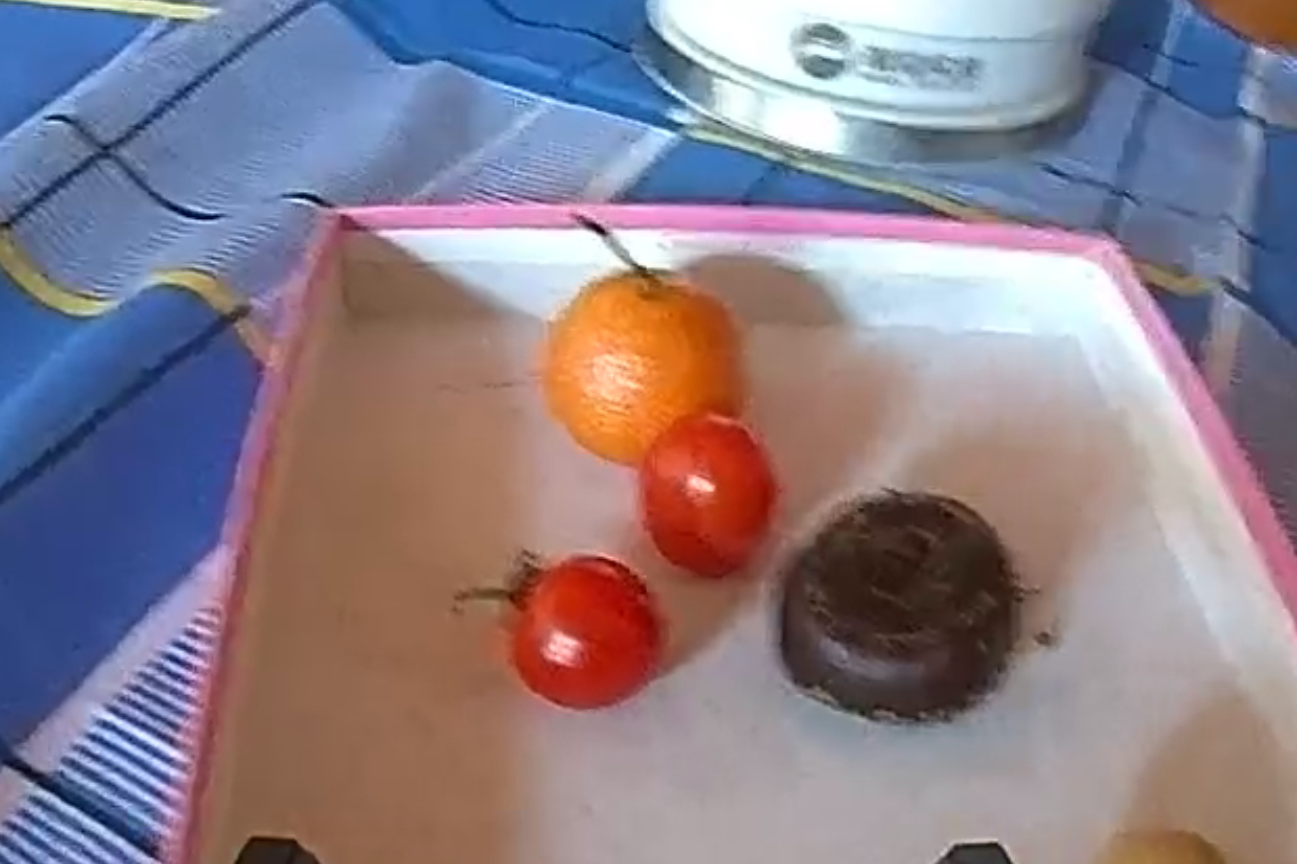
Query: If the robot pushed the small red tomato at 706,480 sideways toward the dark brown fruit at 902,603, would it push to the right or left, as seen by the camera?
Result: right
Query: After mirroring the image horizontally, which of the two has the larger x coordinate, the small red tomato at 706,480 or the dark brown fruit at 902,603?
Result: the small red tomato
